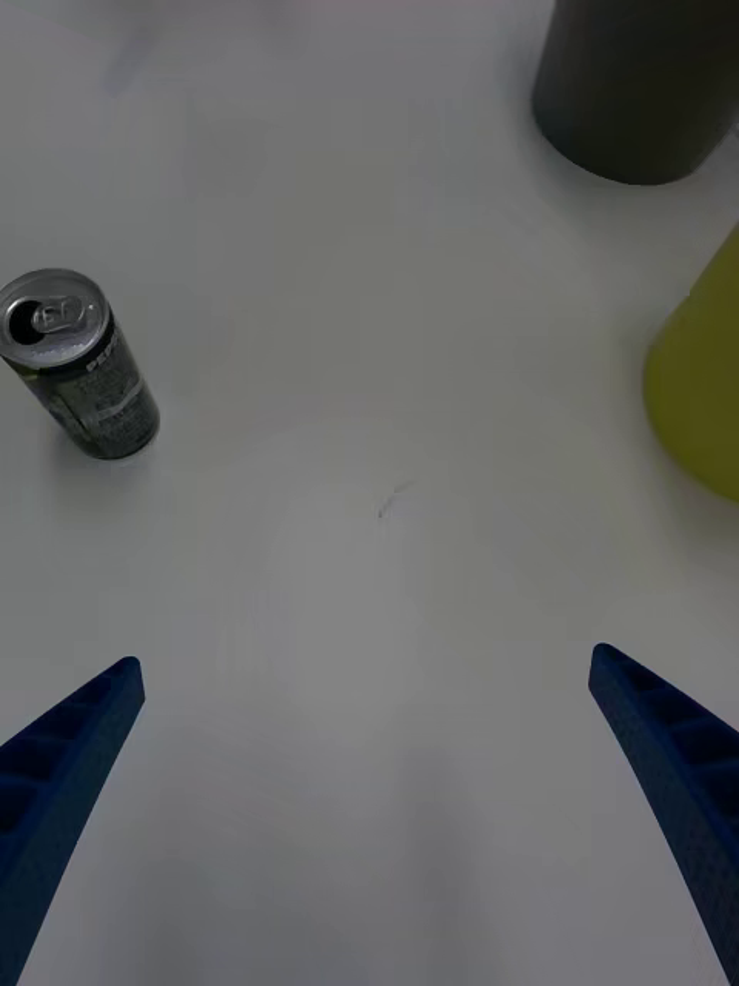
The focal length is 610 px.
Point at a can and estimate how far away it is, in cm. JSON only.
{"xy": [65, 341], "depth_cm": 25.9}
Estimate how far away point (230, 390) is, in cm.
36.6
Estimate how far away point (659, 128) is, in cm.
42.9
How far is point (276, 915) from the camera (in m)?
0.274
